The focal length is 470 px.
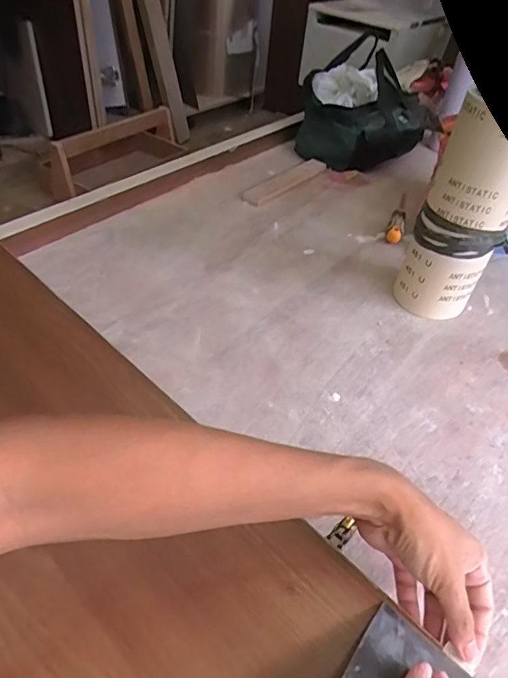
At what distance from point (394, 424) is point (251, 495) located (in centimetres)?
32.9

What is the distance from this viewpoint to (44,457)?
0.24 m

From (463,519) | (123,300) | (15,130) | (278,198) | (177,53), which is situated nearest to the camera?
(463,519)

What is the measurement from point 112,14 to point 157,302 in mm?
1526

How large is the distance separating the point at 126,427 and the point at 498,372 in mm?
561

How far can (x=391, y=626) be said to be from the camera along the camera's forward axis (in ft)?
1.20

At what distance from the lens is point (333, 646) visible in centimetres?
35.4

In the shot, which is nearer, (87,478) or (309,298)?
(87,478)

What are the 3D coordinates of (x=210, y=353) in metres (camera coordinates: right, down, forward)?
(-0.059, 0.020, 0.641)

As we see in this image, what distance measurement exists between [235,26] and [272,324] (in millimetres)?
1624

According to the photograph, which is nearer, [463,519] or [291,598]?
[291,598]

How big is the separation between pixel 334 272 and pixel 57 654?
63.1 centimetres

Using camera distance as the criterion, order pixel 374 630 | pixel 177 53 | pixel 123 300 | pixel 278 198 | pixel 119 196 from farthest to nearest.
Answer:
pixel 177 53, pixel 278 198, pixel 119 196, pixel 123 300, pixel 374 630

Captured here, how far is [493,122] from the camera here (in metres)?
0.53

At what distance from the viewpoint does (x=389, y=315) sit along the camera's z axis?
72.5cm

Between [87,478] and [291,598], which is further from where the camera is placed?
[291,598]

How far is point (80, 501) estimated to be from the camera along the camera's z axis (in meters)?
0.26

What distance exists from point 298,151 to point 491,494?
0.83m

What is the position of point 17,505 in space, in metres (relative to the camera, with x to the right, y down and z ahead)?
(-0.120, 0.084, 0.239)

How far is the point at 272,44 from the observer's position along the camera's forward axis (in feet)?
6.43

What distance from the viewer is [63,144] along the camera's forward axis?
49.86 inches

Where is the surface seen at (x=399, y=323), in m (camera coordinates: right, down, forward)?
(0.220, -0.023, 0.715)

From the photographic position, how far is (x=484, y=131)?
0.54m
